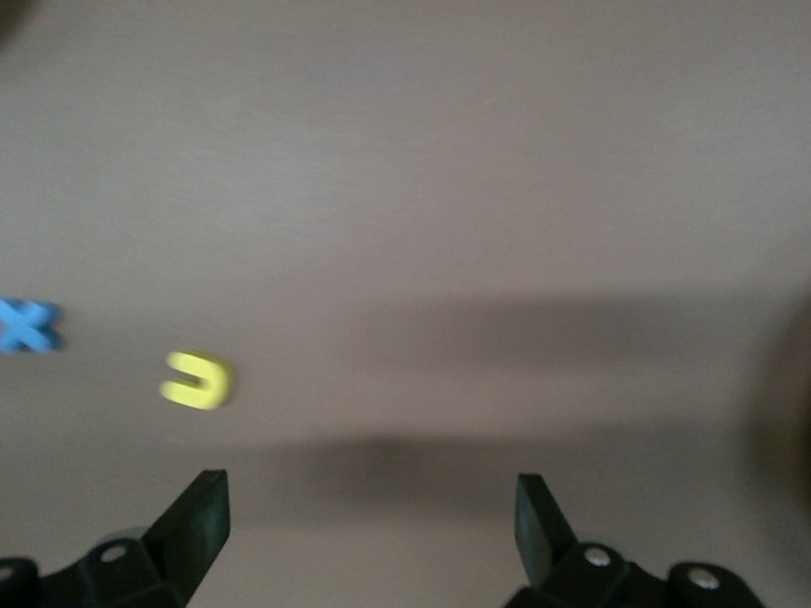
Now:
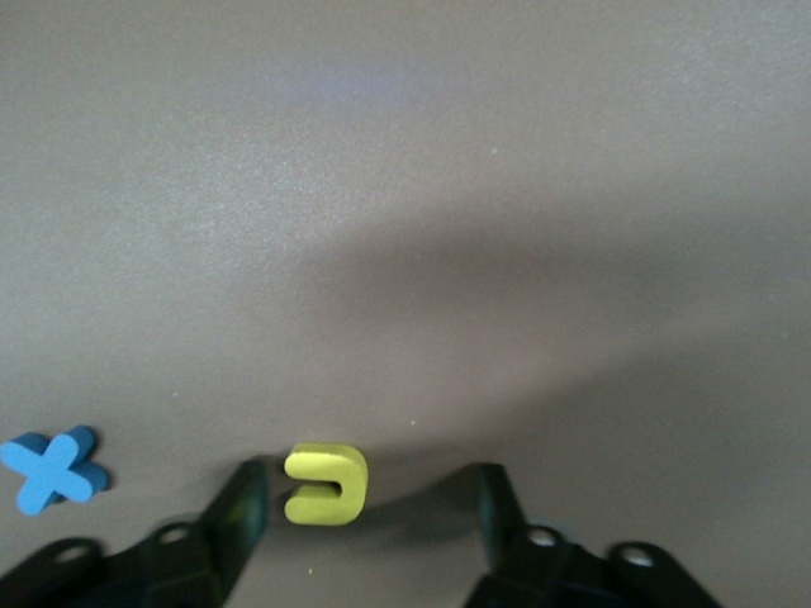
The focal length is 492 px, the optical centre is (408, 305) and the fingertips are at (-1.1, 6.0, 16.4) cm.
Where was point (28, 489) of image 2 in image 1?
[5, 334]
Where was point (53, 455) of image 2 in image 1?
[28, 316]
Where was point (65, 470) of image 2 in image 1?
[34, 329]
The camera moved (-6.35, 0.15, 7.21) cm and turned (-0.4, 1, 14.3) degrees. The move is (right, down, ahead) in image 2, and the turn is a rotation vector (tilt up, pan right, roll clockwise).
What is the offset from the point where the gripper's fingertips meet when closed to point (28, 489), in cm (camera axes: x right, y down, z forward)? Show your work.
Match in image 1: (5, 334)
Lens distortion: small
Without the rotation = (5, 334) rotated by (0.4, -1, -14.3) degrees = (11, 432)
Parallax in y = 432 − 489 = -57 px
Pixels from centre = 432 − 305 = 127 px
Depth = (focal length × move down − pixels from centre × move ahead) ÷ parallax = (492 × 0.15 − 127 × 7.21) ÷ (-57) = (73.8 − 915.67) ÷ (-57) = -841.87 ÷ (-57) = 14.8 cm
Right of the camera ≈ -11.6 cm
Down from the camera ≈ 5.6 cm
Offset = (right, down, depth) − fingertips = (-11.6, 5.6, 14.8) − (-1.1, 6.0, 16.4) = (-10.5, -0.4, -1.6) cm
Between the fingers? no
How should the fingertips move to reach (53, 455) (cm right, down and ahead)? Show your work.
Match in image 1: (28, 316)
Lens distortion: small
Without the rotation = (28, 316) rotated by (0.4, -1, -14.3) degrees = (29, 409)
Parallax in y = 409 − 455 = -46 px
Pixels from centre = 409 − 305 = 104 px
Depth = (focal length × move down − pixels from centre × move ahead) ÷ parallax = (492 × 0.15 − 104 × 7.21) ÷ (-46) = (73.8 − 749.84) ÷ (-46) = -676.04 ÷ (-46) = 14.7 cm
Right of the camera = (x − centre x) × depth ÷ focal length = (53 − 408) × 14.7 ÷ 492 = -10.6 cm
Down from the camera = (y − centre y) × depth ÷ focal length = (455 − 305) × 14.7 ÷ 492 = 4.5 cm
Offset = (right, down, depth) − fingertips = (-10.6, 4.5, 14.7) − (-1.1, 6.0, 16.4) = (-9.5, -1.5, -1.7) cm
Between the fingers? no
